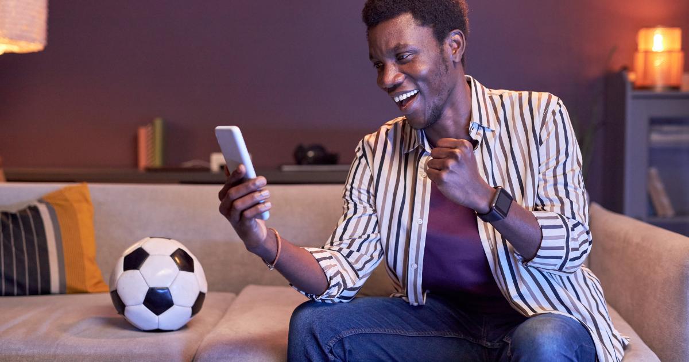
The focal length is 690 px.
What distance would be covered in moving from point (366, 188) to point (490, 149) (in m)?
0.33

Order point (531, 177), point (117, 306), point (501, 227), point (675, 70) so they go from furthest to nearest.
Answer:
point (675, 70) > point (117, 306) > point (531, 177) > point (501, 227)

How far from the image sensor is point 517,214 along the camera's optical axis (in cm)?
138

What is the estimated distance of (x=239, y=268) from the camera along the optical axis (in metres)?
2.50

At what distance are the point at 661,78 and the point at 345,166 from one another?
1.56 meters

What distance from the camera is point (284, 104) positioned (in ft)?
11.6

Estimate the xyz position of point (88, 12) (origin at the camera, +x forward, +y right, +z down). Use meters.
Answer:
(3.55, -1.33, -0.87)

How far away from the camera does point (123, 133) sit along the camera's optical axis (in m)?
3.58

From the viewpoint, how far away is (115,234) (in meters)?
2.52

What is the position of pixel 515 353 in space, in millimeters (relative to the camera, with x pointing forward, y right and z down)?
(1303, 326, 327)

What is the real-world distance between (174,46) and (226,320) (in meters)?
1.96

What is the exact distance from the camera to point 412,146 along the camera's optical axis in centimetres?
177

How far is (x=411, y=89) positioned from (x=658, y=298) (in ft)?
2.78

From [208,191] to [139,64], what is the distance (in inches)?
51.4

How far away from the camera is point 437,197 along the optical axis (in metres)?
1.69

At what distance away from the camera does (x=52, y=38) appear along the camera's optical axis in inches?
140

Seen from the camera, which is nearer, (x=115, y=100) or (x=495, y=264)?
(x=495, y=264)

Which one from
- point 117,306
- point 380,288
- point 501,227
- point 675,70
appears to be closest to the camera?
point 501,227

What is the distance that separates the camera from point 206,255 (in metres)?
2.49

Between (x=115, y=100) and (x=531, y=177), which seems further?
(x=115, y=100)

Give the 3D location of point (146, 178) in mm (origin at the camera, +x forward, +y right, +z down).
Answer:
(3193, -922, -9)

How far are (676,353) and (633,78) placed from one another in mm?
2063

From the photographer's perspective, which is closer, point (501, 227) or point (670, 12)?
point (501, 227)
